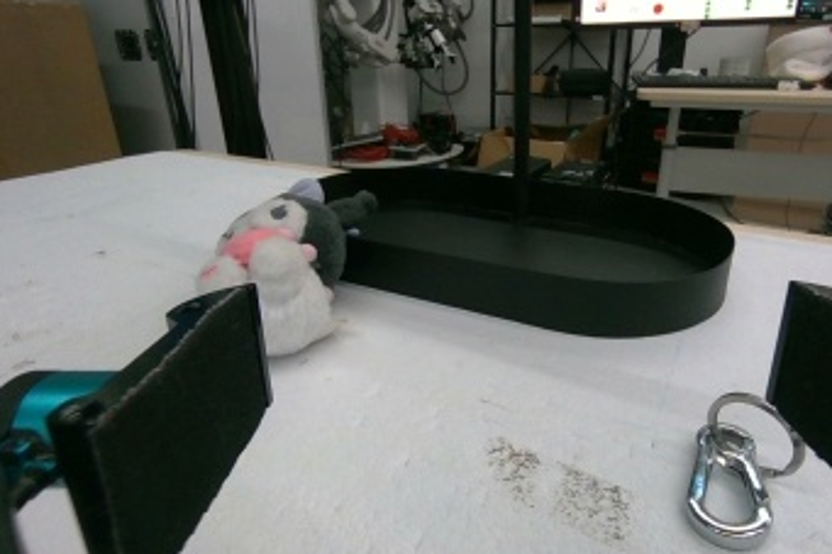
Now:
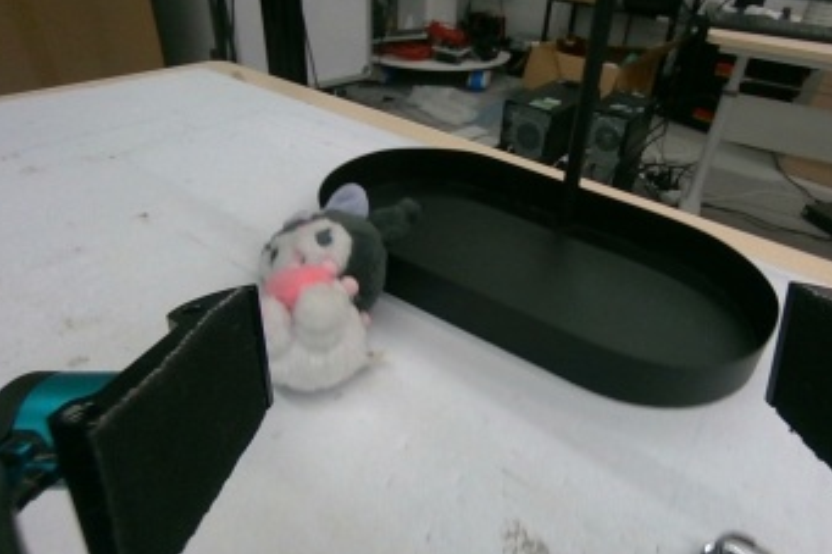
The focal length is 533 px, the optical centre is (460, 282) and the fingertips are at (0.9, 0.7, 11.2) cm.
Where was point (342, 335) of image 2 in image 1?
[302, 285]
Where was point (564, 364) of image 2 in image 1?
[533, 311]
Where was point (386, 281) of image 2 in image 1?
[347, 263]
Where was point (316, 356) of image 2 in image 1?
[275, 308]
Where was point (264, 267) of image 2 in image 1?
[221, 246]
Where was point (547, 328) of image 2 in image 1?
[511, 271]
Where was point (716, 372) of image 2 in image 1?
[684, 287]
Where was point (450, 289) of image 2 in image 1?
[411, 258]
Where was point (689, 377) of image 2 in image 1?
[658, 295]
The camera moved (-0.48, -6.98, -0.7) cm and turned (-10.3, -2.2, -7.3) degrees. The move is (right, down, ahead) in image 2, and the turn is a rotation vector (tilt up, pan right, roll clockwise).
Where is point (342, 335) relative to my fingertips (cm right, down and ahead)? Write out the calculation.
In image 1: (302, 285)
Lens distortion: small
Without the rotation = (302, 285) rotated by (10.3, 2.2, 7.3) degrees = (328, 170)
Disparity in y = 170 - 335 = -165 px
Pixels from centre = 170 - 282 = -112 px
Depth = (focal length × move down - pixels from centre × move ahead) / disparity = (533 × (-6.98) - (-112) × (-0.7)) / (-165) = (-3720.34 - 78.4) / (-165) = -3798.74 / (-165) = 23.0 cm
Right of the camera = (x - centre x) × depth / focal length = (342 - 460) × 23.0 / 533 = -5.1 cm
Down from the camera = (y - centre y) × depth / focal length = (335 - 282) × 23.0 / 533 = 2.3 cm
Offset = (right, down, depth) - fingertips = (-5.1, 2.3, 23.0) - (0.9, 0.7, 11.2) = (-6.0, 1.6, 11.8) cm
Is that point where the fingertips would close? no
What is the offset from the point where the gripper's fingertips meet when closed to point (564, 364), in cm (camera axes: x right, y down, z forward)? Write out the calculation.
In image 1: (533, 311)
Lens distortion: small
Without the rotation = (533, 311) rotated by (10.3, 2.2, 7.3) degrees = (556, 225)
Disparity in y = 225 - 364 = -139 px
Pixels from centre = 225 - 282 = -57 px
Depth = (focal length × move down - pixels from centre × move ahead) / disparity = (533 × (-6.98) - (-57) × (-0.7)) / (-139) = (-3720.34 - 39.9) / (-139) = -3760.24 / (-139) = 27.1 cm
Right of the camera = (x - centre x) × depth / focal length = (564 - 460) × 27.1 / 533 = 5.3 cm
Down from the camera = (y - centre y) × depth / focal length = (364 - 282) × 27.1 / 533 = 4.2 cm
Offset = (right, down, depth) - fingertips = (5.3, 4.2, 27.1) - (0.9, 0.7, 11.2) = (4.4, 3.5, 15.9) cm
Is that point where the fingertips would close? no
